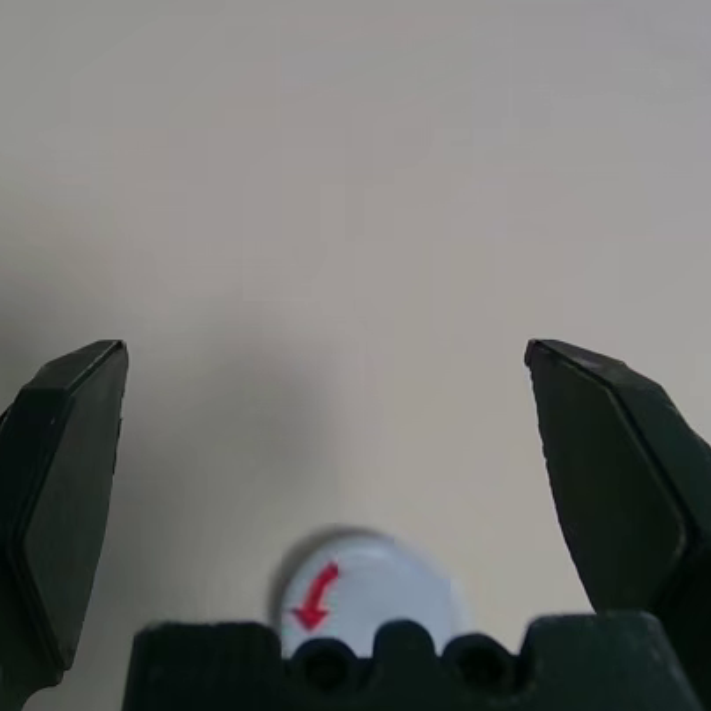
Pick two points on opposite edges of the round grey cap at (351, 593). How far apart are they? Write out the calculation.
Physical span ≈ 5.0 cm
Opposite edges: (273, 593), (456, 593)
Span in pixels = 456 − 273 = 183 px
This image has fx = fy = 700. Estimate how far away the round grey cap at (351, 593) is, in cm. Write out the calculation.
Depth = focal length × physical span / span in pixels = 700 × 5.0 / 183 = 19.1 cm
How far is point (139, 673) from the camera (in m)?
0.060
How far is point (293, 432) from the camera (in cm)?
20.6
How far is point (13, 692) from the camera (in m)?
0.084
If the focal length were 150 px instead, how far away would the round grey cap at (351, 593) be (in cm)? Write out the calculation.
Depth = focal length × physical span / span in pixels = 150 × 5.0 / 183 = 4.1 cm
